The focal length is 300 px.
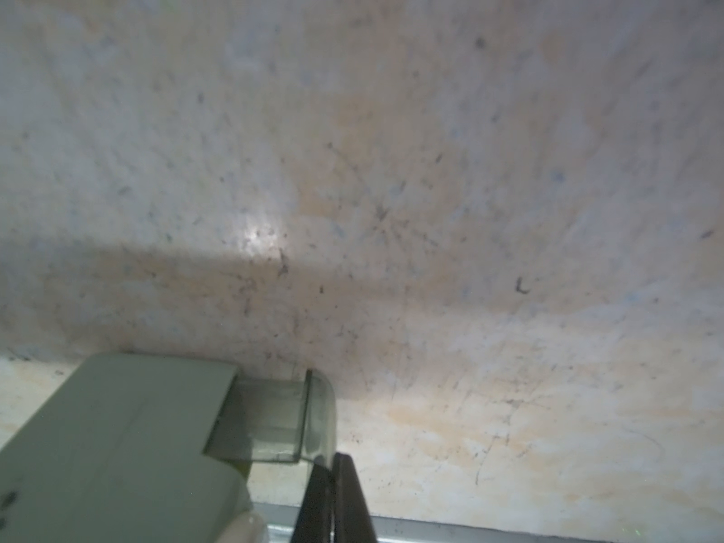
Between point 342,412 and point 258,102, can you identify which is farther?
point 342,412

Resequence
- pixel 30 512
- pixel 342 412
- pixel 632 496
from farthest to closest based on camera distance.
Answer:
pixel 632 496, pixel 342 412, pixel 30 512

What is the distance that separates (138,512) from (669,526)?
21.8cm

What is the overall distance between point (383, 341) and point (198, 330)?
2.20 inches

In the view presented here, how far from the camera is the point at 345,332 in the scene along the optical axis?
0.289 feet

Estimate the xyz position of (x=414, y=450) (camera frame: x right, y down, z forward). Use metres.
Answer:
(0.020, 0.066, 0.120)

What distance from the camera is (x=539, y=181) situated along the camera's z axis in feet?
0.218

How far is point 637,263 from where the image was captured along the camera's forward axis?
77 mm

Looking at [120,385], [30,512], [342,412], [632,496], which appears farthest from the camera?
[632,496]

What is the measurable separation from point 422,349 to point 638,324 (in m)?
0.056

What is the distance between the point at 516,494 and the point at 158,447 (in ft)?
0.473

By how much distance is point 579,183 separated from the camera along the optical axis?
6.7cm

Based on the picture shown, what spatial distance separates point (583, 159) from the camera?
0.211ft

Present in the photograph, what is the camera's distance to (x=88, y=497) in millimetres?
58

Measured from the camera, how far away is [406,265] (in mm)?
77

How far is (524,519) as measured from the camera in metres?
0.150

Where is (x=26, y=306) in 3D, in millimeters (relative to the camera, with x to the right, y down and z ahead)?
(-103, 10, 84)

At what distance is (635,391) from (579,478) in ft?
0.172

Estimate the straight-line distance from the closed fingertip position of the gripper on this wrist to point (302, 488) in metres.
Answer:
0.068

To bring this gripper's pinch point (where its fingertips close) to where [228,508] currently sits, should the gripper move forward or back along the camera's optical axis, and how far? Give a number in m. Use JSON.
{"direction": "back", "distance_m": 0.028}

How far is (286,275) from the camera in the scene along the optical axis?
0.256 feet

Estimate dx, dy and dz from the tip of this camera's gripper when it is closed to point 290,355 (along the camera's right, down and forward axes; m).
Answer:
(-0.015, -0.029, 0.000)

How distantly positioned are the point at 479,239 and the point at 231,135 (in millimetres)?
58

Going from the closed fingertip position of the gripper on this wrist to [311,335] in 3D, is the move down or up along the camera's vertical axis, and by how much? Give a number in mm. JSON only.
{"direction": "up", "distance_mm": 36}

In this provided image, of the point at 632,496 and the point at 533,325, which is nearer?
the point at 533,325

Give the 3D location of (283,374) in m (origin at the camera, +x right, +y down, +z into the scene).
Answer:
(-0.026, 0.032, 0.097)

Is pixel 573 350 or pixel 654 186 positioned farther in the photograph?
pixel 573 350
